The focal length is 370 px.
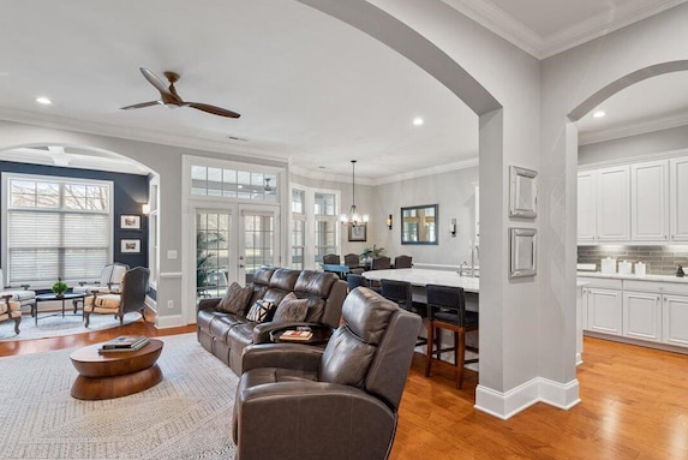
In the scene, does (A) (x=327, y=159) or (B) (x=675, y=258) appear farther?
(A) (x=327, y=159)

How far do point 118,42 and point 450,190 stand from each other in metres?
6.34

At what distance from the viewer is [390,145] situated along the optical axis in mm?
6644

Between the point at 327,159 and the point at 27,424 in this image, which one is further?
the point at 327,159

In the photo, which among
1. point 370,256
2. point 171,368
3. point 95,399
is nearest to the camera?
point 95,399

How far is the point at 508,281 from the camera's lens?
2851 mm

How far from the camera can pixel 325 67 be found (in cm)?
368

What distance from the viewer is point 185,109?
16.2 ft

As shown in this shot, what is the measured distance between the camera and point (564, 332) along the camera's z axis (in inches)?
117

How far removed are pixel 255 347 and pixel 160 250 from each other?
4129 millimetres

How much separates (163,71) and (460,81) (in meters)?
2.91

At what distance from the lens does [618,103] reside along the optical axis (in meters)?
4.31

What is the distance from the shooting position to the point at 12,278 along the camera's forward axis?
7111 millimetres

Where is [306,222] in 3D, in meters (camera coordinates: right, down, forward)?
(-0.88, -0.16, 8.89)

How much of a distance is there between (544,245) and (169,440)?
3.27m

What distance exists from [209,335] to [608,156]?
6065 millimetres

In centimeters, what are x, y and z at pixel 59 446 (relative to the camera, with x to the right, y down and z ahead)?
(-191, 146, 253)

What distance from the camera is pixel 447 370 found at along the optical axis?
392 cm

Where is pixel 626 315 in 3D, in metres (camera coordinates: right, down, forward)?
(3.79, 1.14, 4.73)

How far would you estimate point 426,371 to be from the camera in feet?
12.2

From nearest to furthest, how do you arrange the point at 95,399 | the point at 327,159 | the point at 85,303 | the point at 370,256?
1. the point at 95,399
2. the point at 85,303
3. the point at 327,159
4. the point at 370,256

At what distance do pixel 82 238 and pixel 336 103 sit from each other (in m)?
6.33

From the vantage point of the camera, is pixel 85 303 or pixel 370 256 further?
pixel 370 256
